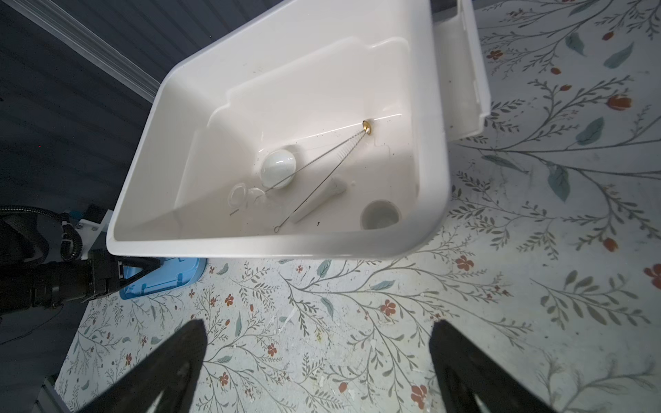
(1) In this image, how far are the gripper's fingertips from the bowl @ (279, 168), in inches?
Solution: Around 12.0 inches to the bowl @ (279, 168).
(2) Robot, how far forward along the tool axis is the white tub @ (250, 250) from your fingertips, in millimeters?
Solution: Around 55 millimeters to go.
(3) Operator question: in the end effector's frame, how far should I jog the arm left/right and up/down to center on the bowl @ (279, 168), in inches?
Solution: It's 2.3 inches to the left and 1.4 inches down in the gripper's frame.
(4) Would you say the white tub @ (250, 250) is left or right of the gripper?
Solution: Left!
